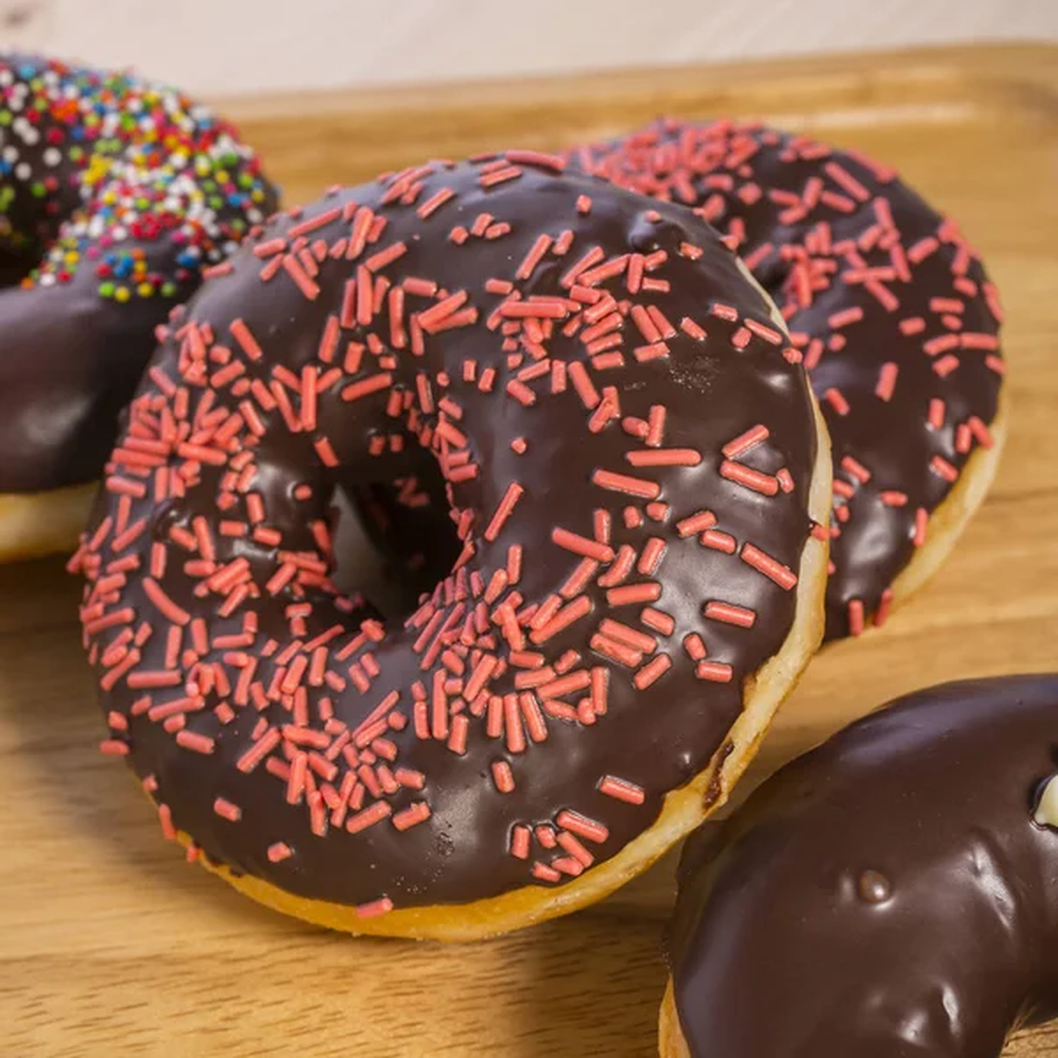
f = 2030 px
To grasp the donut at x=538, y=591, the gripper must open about 9.0 centimeters.
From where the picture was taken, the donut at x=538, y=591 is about 22.1 centimeters away.
